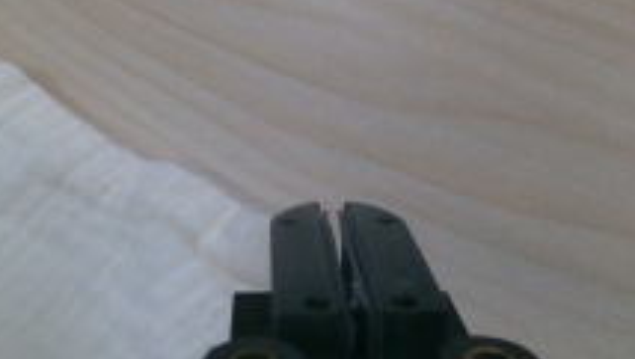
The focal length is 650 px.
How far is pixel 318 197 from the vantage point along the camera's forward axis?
145 millimetres

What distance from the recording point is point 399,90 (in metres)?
0.158

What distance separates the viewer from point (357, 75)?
0.162 meters

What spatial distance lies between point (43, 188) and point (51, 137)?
1.5 centimetres

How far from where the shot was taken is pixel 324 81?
162mm

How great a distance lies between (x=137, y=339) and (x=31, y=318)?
25mm

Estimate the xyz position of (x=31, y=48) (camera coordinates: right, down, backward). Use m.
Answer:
(-0.080, -0.037, -0.178)

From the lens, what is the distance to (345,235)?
0.320 ft

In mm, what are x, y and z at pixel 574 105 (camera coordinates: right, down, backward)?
(58, -17, -151)

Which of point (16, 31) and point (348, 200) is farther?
point (16, 31)

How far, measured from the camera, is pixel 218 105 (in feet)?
0.528

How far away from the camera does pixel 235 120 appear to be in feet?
0.518

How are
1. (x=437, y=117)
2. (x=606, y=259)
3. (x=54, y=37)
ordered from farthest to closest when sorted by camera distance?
(x=54, y=37)
(x=437, y=117)
(x=606, y=259)

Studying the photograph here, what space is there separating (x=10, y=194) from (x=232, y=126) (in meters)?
0.057

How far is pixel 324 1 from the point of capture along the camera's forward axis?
6.94 inches

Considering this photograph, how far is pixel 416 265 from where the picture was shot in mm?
86

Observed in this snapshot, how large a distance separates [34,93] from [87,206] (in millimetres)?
41

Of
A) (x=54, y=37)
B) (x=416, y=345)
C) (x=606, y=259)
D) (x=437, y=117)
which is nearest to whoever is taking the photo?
(x=416, y=345)

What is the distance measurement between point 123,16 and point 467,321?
12.4cm

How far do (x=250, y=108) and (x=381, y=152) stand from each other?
0.034 meters

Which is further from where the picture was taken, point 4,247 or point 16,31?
point 16,31

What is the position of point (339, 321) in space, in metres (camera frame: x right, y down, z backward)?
(0.003, 0.017, -0.077)

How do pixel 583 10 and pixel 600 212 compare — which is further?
pixel 583 10
